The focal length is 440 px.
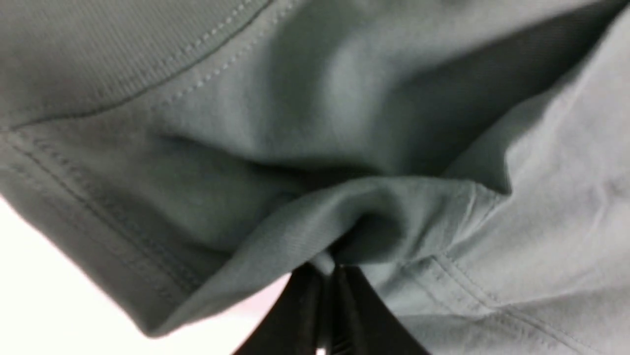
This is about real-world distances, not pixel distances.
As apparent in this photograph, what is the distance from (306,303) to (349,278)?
0.016 m

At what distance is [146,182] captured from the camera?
0.326 feet

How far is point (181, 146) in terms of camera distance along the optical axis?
98 mm

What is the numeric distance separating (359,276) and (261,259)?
2.4 cm

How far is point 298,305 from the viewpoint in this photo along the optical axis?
0.090 meters

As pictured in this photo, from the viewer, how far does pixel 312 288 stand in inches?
3.90

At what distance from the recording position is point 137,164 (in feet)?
0.320

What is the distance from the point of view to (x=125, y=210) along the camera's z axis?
0.100 metres

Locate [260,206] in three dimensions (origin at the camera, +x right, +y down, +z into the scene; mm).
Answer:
(-13, 6, 106)

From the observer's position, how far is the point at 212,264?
0.352 feet

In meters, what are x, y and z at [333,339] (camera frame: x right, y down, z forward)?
(0.004, 0.037, 0.105)

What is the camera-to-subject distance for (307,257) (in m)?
0.104

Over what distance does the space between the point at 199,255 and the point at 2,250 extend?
5.3cm

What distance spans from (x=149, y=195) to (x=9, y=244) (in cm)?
4.5

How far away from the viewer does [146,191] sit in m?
0.100

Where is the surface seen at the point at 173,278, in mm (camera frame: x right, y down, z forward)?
(-33, 22, 104)
